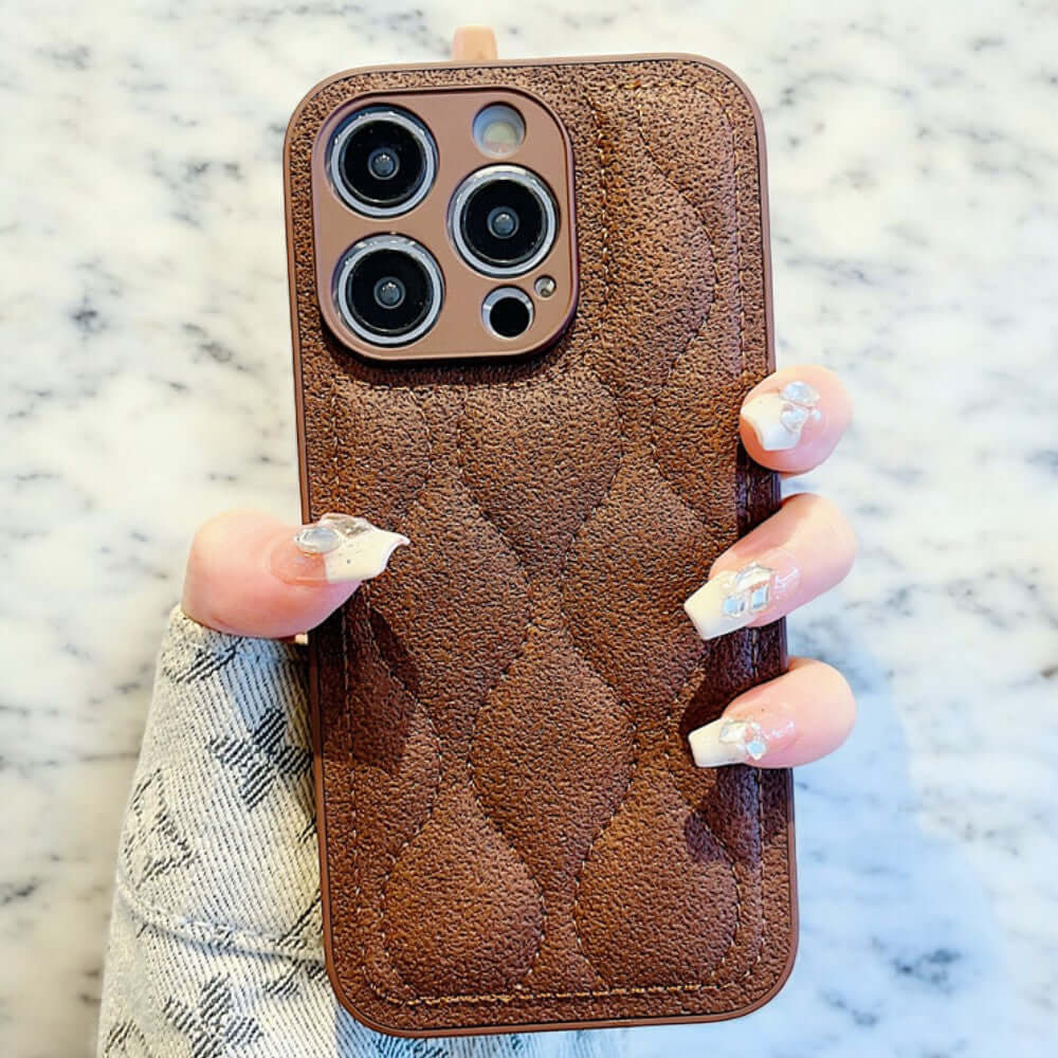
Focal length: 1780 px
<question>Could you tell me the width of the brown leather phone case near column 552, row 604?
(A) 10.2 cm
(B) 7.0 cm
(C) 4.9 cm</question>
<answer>(B) 7.0 cm</answer>
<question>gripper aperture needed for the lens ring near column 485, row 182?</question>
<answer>1.7 cm</answer>
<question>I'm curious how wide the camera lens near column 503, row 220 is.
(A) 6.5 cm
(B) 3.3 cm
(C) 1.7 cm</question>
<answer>(C) 1.7 cm</answer>
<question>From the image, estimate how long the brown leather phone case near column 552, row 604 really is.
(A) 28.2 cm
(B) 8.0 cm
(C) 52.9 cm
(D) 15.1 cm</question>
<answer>(D) 15.1 cm</answer>
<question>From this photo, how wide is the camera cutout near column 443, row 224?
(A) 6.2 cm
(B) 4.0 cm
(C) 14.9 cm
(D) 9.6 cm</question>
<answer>(B) 4.0 cm</answer>
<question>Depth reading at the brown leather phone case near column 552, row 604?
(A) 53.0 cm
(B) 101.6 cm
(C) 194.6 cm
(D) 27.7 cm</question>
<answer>(D) 27.7 cm</answer>
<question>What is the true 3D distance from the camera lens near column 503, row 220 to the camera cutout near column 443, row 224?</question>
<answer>0.9 cm</answer>
